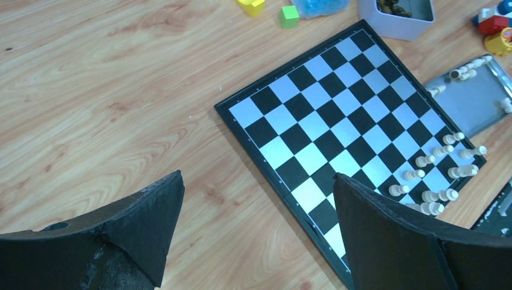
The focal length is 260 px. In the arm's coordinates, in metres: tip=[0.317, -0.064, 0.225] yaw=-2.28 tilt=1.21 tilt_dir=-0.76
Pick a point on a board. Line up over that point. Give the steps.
Board: pixel (338, 115)
Going straight down, the gripper lands at: (237, 209)
Gap right in the image ~ 0.148 m
Gap up in the image ~ 0.141 m
Image right, in the arm's axes = (cos(yaw), sin(yaw)) = (cos(-2.28), sin(-2.28)) = (-0.651, -0.759)
Image up, in the arm's axes = (-sin(yaw), cos(yaw)) = (0.759, -0.651)
Move = gap right * image right + gap up * image up = 0.148 * (-0.651, -0.759) + 0.141 * (0.759, -0.651) = (0.011, -0.204) m
New position = tip + move = (0.317, -0.064) + (0.011, -0.204) = (0.328, -0.268) m
Length of the move = sqrt(0.011**2 + (-0.204)**2) = 0.204 m
Lined up to begin with (within 0.02 m)? 0.204 >= 0.02, so no
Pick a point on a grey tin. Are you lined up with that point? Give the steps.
Grey tin: pixel (398, 19)
Going straight down, the gripper lands at: (237, 209)
Gap right in the image ~ 0.260 m
Gap up in the image ~ 0.316 m
Image right, in the arm's axes = (cos(yaw), sin(yaw)) = (cos(-2.28), sin(-2.28)) = (-0.651, -0.759)
Image up, in the arm's axes = (-sin(yaw), cos(yaw)) = (0.759, -0.651)
Move = gap right * image right + gap up * image up = 0.260 * (-0.651, -0.759) + 0.316 * (0.759, -0.651) = (0.071, -0.403) m
New position = tip + move = (0.317, -0.064) + (0.071, -0.403) = (0.388, -0.467) m
Length of the move = sqrt(0.071**2 + (-0.403)**2) = 0.409 m
Lined up (within 0.02 m)? 0.409 >= 0.02, so no
